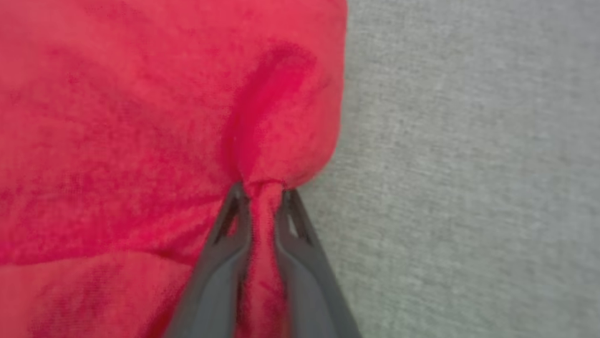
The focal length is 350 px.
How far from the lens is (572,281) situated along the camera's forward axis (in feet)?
0.357

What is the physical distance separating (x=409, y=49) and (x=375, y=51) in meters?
0.013

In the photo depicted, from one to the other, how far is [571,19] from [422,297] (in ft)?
0.423

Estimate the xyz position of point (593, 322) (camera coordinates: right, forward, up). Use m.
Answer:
(0.085, 0.105, -0.044)

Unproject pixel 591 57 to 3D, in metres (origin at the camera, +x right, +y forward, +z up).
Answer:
(0.110, 0.140, 0.042)

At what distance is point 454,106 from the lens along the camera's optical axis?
0.423 ft

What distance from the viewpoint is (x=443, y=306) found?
105 millimetres

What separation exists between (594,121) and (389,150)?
0.074 m

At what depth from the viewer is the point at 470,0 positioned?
14.9 cm

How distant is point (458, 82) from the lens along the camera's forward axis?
0.133m

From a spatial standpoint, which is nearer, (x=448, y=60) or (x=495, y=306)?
(x=495, y=306)

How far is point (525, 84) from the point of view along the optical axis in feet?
0.439

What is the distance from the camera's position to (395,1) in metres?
0.147

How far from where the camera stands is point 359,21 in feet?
0.468

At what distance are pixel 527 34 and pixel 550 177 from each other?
60 mm

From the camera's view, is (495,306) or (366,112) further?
(366,112)

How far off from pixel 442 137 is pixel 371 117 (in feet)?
0.081

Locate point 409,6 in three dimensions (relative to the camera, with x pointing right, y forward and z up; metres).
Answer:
(0.044, 0.147, 0.066)

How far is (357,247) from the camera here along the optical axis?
0.361 feet

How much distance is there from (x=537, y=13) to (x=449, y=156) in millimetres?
79
